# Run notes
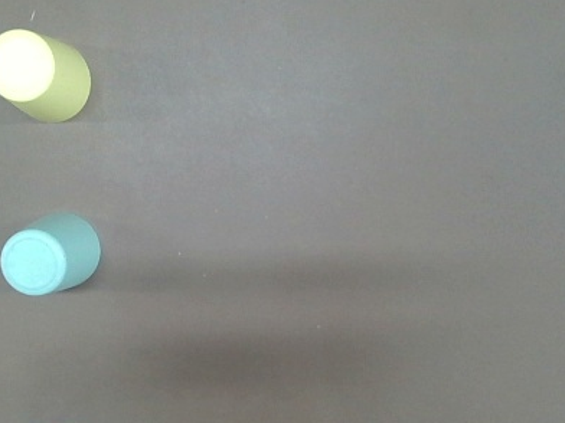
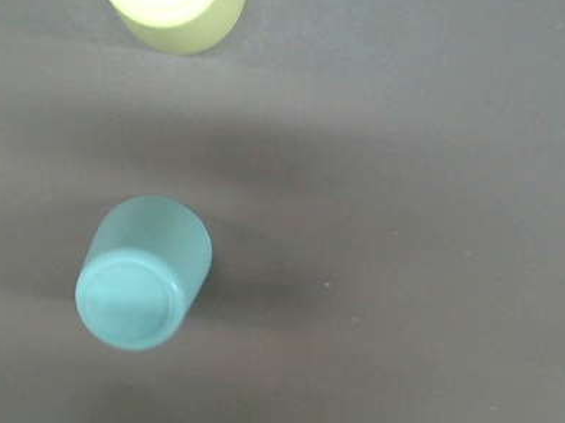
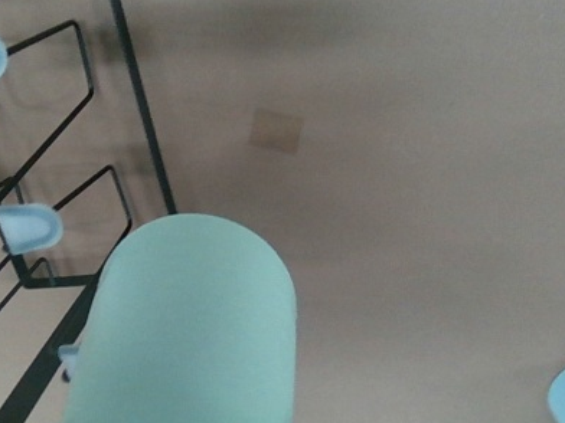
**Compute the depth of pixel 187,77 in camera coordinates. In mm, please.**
331

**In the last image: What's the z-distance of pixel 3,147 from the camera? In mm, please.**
357

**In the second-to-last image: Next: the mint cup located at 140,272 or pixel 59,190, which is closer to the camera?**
mint cup located at 140,272

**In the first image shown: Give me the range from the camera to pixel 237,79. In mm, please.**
531

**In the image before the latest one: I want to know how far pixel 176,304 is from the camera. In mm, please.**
270

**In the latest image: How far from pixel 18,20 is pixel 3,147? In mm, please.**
84

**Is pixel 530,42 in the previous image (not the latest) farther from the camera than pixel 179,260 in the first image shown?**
Nope.

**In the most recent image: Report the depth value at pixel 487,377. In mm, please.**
414

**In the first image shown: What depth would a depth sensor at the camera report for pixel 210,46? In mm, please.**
527

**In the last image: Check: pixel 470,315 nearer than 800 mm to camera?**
Yep.

